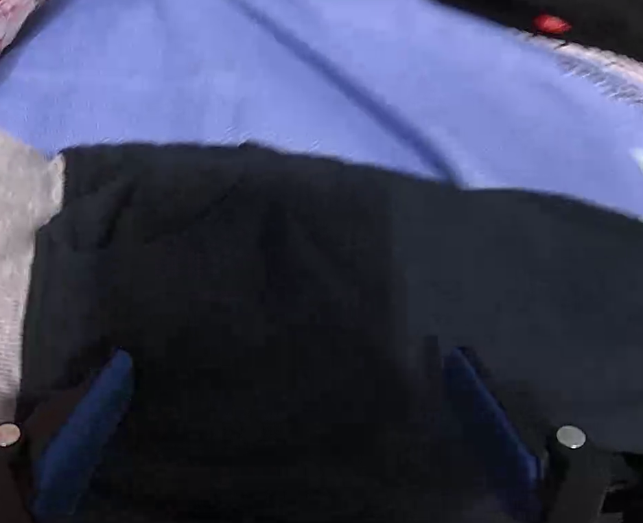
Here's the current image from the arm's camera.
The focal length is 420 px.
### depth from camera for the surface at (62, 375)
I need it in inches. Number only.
4.0

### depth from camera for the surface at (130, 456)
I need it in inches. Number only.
4.0

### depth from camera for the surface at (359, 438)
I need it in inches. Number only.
4.5

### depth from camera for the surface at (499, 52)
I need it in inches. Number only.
7.9

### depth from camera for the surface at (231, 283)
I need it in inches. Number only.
4.9

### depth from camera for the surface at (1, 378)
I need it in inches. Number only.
3.7

